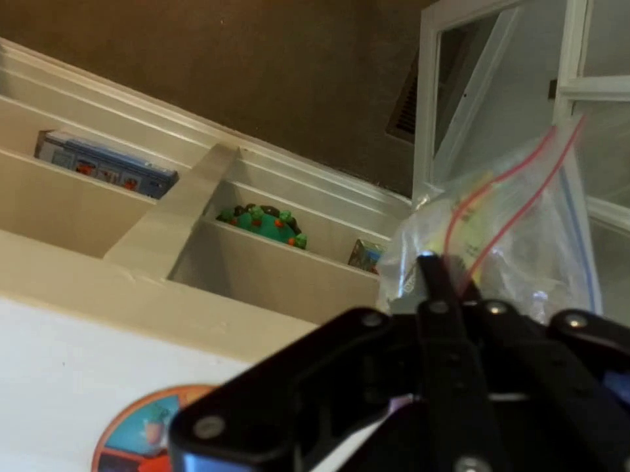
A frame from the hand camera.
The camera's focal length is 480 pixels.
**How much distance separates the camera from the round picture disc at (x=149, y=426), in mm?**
about 239 mm

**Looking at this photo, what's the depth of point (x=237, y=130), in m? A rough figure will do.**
about 1.28 m

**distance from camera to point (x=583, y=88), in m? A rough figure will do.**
about 0.56 m

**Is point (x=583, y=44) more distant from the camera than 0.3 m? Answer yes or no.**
yes

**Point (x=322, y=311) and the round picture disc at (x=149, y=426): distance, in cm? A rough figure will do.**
about 44 cm

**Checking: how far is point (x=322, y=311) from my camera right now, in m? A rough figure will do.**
about 0.67 m

